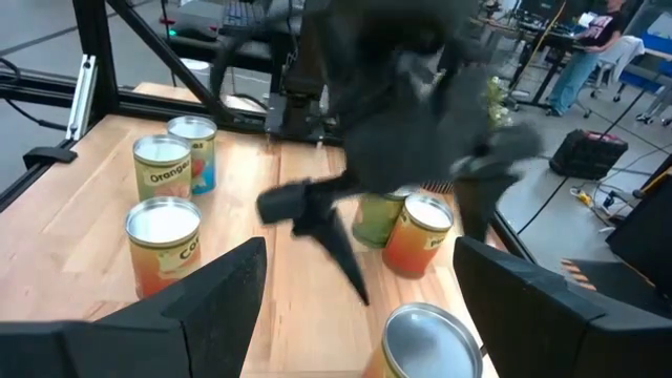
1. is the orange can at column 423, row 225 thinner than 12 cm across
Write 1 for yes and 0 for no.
1
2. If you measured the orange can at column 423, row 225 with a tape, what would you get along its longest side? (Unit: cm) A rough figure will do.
11
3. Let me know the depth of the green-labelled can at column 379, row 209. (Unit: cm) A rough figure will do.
47
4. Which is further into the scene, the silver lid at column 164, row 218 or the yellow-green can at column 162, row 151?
yellow-green can
